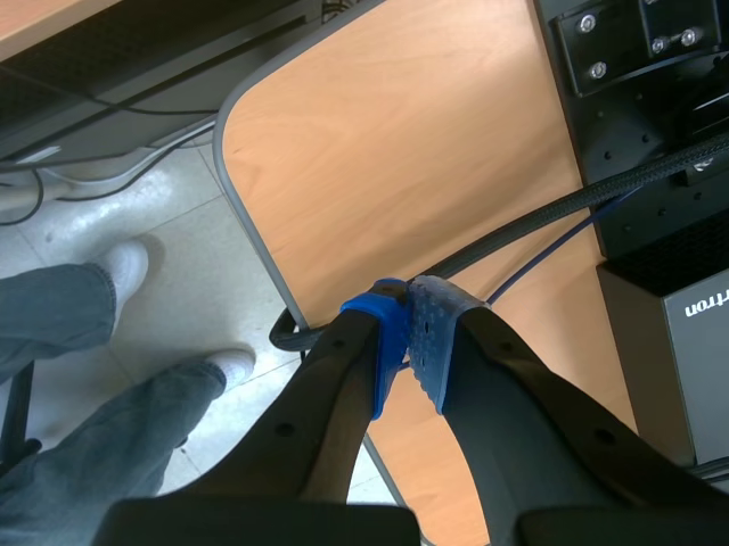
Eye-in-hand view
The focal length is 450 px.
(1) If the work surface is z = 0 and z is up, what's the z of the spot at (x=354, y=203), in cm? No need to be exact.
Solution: 0 centimeters
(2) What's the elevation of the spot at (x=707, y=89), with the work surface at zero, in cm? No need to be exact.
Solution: 2 centimeters
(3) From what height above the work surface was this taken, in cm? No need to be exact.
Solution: 33 centimeters
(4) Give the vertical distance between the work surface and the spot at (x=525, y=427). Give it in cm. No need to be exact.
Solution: 26 centimeters
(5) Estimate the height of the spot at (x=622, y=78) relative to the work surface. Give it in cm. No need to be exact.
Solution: 2 centimeters
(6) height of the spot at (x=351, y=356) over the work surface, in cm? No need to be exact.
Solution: 25 centimeters
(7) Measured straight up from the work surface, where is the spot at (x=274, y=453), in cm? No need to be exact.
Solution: 27 centimeters
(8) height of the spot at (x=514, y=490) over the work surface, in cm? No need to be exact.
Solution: 26 centimeters
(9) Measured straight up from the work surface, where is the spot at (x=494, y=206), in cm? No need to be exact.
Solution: 0 centimeters
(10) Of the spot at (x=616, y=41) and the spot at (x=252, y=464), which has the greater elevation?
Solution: the spot at (x=252, y=464)
